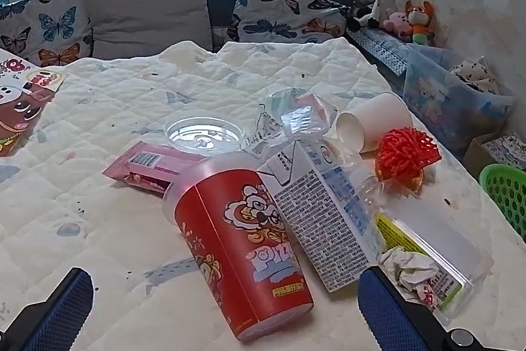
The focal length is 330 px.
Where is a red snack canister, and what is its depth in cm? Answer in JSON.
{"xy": [246, 246], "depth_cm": 20.1}
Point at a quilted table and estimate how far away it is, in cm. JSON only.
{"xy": [9, 220], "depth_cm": 29.5}
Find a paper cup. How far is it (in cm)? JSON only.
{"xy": [370, 123], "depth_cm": 35.4}
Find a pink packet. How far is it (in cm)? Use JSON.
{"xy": [145, 168], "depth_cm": 31.4}
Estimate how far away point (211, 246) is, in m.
0.210
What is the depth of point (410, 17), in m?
1.258
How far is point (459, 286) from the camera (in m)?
0.197
